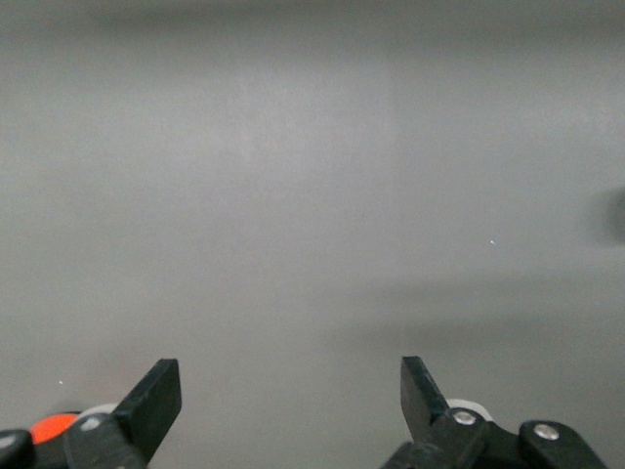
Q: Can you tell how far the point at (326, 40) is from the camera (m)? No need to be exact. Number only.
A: 0.53
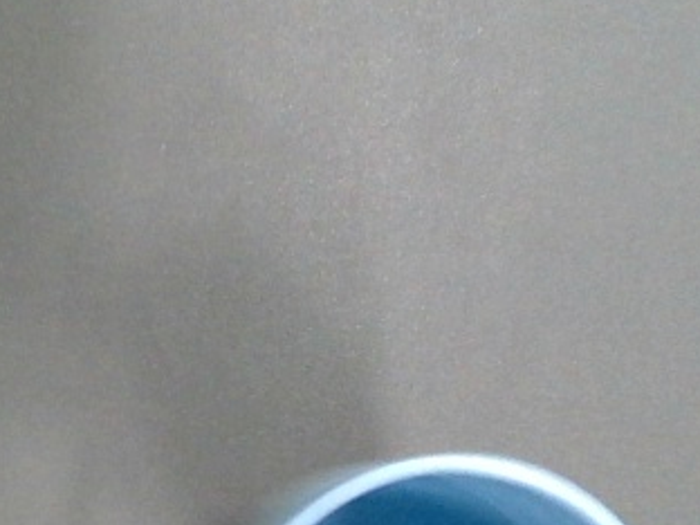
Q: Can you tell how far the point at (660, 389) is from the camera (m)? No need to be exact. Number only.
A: 0.29
